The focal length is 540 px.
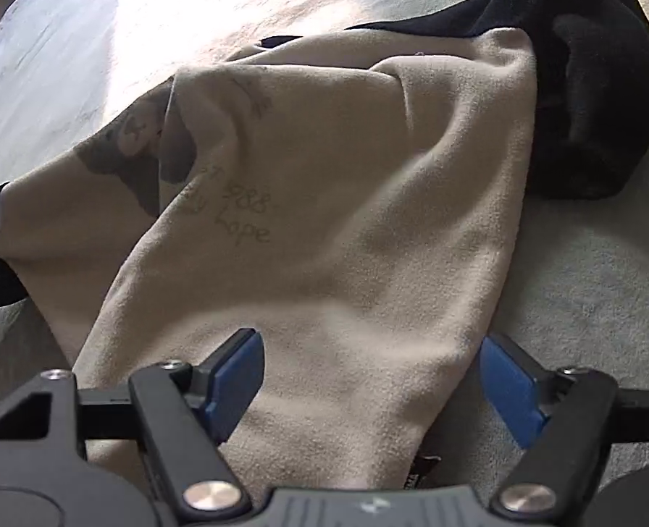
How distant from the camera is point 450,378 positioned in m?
0.165

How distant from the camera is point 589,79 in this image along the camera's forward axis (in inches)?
7.41

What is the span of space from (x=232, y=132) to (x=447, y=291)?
12.7 cm

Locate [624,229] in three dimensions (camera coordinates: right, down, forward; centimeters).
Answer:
(11.5, -1.1, 18.4)

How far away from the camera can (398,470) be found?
0.508 feet

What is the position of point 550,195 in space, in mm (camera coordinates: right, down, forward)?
(86, -25, 192)

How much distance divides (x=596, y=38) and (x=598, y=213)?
0.075 m

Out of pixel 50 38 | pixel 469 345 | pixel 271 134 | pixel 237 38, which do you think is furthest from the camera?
pixel 50 38

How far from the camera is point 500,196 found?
0.600ft

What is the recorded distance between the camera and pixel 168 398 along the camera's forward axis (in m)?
0.089

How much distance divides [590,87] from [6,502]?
0.728 ft

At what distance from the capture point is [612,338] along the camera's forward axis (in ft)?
0.549

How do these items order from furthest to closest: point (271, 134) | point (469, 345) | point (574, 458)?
point (271, 134), point (469, 345), point (574, 458)

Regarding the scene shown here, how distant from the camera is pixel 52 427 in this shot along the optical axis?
7.5 centimetres

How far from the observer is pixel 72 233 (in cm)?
27.6

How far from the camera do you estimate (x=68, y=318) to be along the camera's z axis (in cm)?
27.1

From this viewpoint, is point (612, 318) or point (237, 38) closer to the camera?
point (612, 318)

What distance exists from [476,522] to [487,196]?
0.471ft

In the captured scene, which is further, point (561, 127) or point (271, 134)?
point (271, 134)

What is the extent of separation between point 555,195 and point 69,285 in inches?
9.80

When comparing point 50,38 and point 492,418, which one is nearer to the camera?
point 492,418

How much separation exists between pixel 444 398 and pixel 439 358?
1.3 cm

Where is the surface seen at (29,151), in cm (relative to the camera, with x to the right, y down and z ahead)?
(-35.6, -12.4, 56.6)
